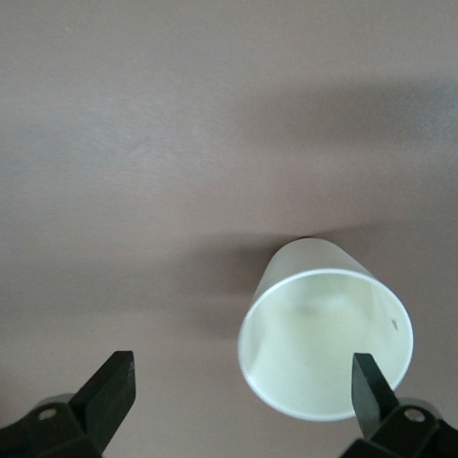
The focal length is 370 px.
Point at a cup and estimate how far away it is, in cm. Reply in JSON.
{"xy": [322, 310], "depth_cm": 24.2}
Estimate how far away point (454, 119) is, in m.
0.215
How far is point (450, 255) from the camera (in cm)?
23.7
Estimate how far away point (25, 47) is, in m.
0.209
